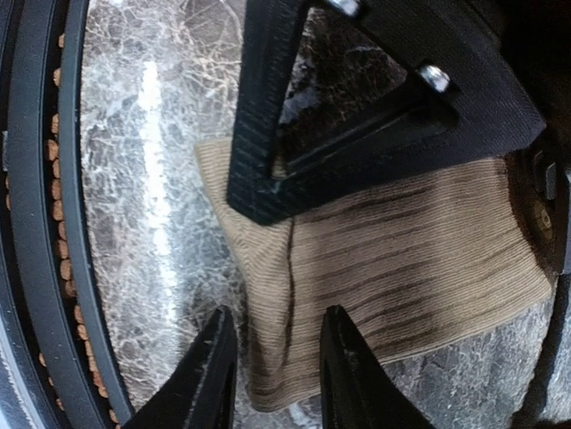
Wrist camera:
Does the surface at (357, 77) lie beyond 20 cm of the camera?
Nope

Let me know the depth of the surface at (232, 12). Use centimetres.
9.9 cm

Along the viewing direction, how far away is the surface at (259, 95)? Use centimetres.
6.0 cm

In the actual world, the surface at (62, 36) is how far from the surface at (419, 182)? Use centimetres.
16.3 cm

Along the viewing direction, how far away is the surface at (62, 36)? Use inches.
3.8 in

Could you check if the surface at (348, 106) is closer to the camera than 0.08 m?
Nope

